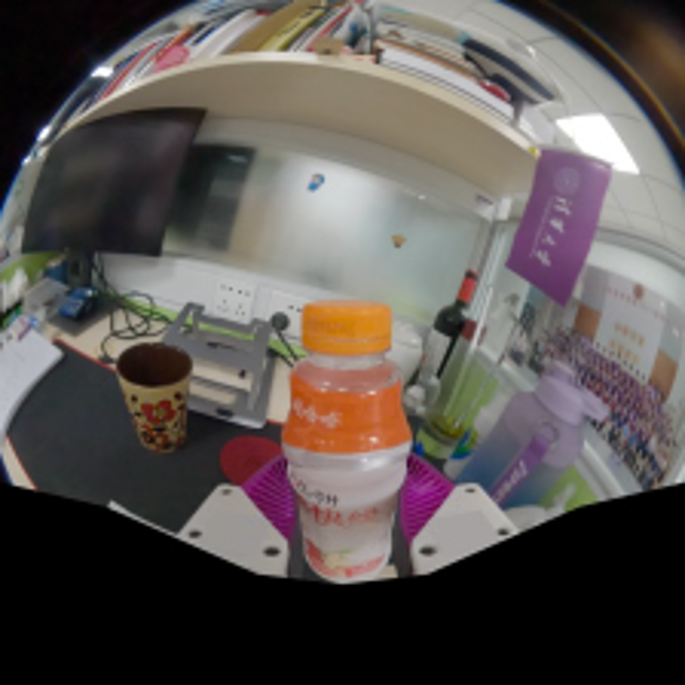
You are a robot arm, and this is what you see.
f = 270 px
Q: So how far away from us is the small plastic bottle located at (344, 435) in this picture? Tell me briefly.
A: Around 8.9 cm.
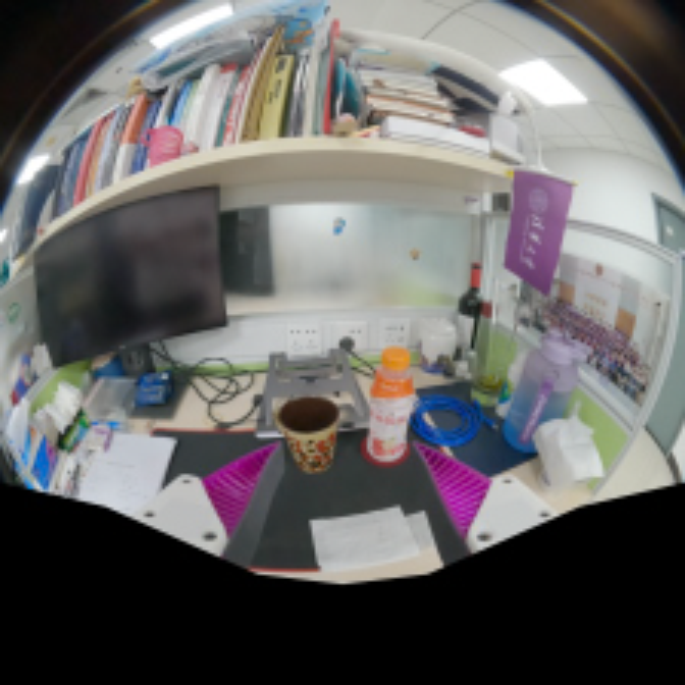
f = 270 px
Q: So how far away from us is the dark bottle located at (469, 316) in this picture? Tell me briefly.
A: Around 62.3 cm.
